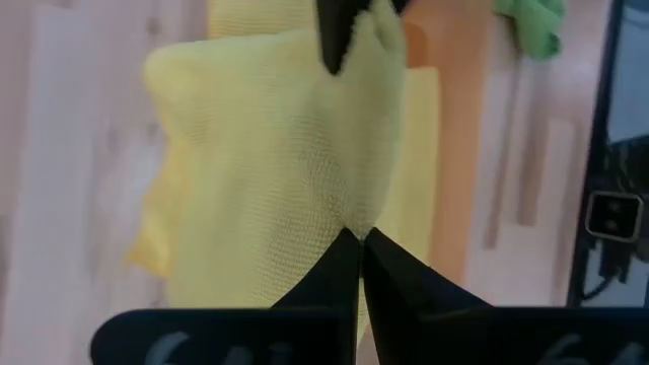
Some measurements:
Prompt: Let me know the depth of point [8, 240]. Reply in plain English.
Response: Its depth is about 0.227 m.

Prompt: Along the viewing direction, how far away is point [33, 319]? Reply in plain English.
Response: Around 0.233 m.

Prompt: In this picture, how far from the camera is point [294, 111]? Reply in plain English.
Response: It's 0.128 m away.

Prompt: Would you say point [553, 155] is behind point [417, 191], depth-wise, from the camera's view?
Response: Yep

Prompt: What is the Euclidean distance between point [8, 240] and point [24, 98]? Reply in plain English.
Response: Just about 0.099 m.

Prompt: What's the depth to point [249, 80]? Reply in plain English.
Response: Roughly 0.142 m.

